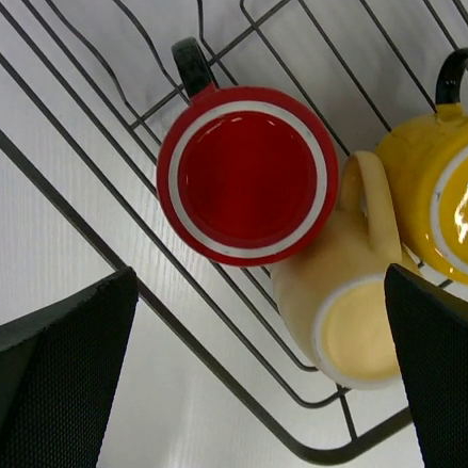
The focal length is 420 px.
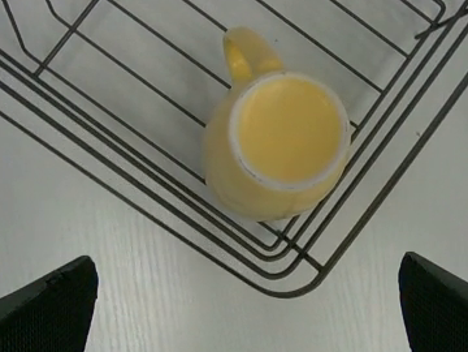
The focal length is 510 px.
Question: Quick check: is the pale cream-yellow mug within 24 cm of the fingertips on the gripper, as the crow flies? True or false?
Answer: true

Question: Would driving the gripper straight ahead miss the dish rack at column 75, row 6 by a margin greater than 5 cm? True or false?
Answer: true

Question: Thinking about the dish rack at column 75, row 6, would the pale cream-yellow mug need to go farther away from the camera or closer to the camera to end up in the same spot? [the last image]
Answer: farther

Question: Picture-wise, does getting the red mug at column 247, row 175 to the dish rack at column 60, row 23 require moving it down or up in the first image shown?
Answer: up

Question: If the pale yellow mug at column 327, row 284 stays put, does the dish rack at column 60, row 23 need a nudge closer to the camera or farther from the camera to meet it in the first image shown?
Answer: closer

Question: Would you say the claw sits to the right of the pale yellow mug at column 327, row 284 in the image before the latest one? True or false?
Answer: false

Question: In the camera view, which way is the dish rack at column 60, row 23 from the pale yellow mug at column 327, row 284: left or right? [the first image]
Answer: left

